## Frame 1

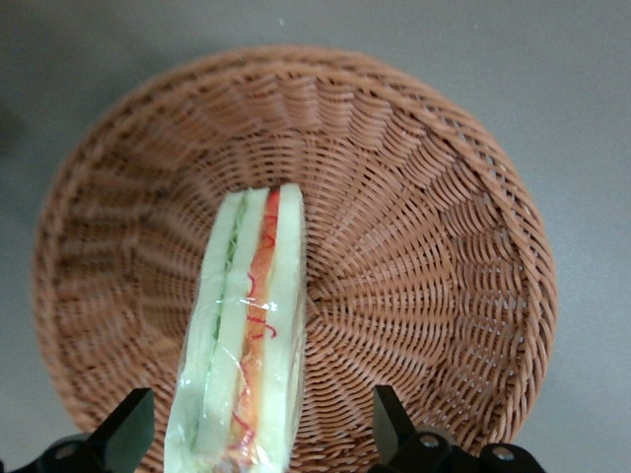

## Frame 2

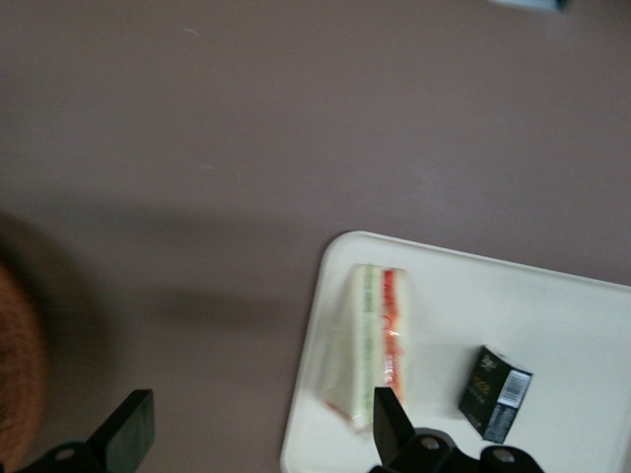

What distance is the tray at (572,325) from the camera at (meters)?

Somewhere near 0.393 m.

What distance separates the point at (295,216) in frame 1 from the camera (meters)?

That's 0.206 m.

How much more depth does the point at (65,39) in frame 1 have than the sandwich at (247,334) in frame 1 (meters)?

0.071 m behind.

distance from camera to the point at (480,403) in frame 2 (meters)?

It's about 0.355 m away.

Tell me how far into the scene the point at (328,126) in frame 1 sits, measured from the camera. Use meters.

It's about 0.223 m away.

